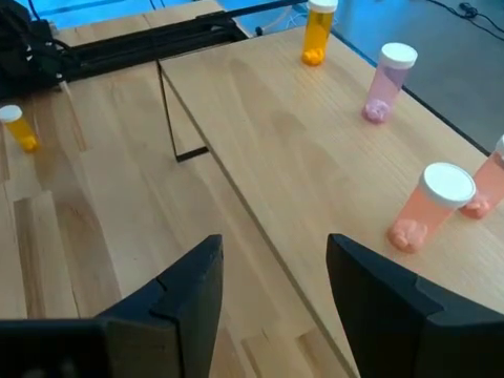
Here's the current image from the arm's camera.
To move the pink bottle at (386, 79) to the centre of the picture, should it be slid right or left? Left
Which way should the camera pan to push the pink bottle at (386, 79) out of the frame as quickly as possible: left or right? Left
